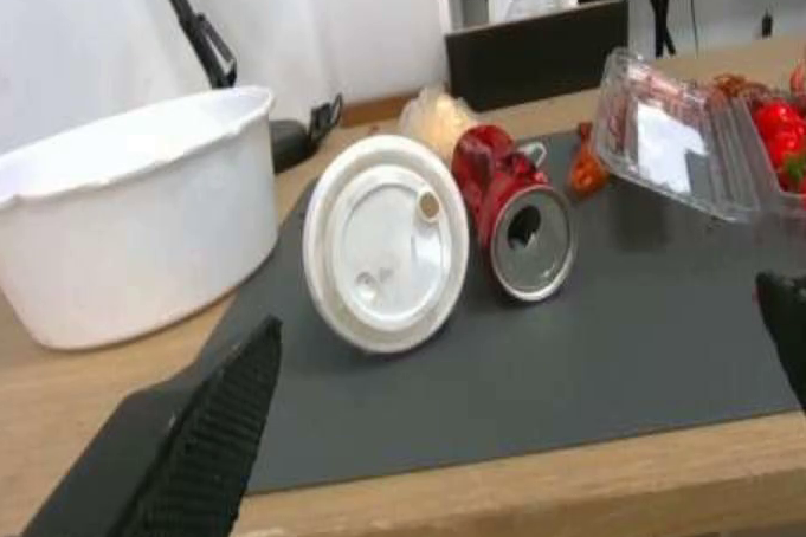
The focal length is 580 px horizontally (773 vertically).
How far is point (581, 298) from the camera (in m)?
0.336
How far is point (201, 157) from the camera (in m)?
0.376
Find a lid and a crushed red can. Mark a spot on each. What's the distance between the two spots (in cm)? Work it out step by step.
Lid: pixel (386, 244), depth ~ 30.2 cm
Crushed red can: pixel (524, 226), depth ~ 33.7 cm
Offset in the image plane ~ 7.7 cm
Depth offset = 33.7 - 30.2 = 3.5 cm
Total distance = sqrt(offset in the image plane**2 + depth offset**2) = sqrt(7.7**2 + 3.5**2) = 8.5 cm
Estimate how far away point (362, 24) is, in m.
0.768
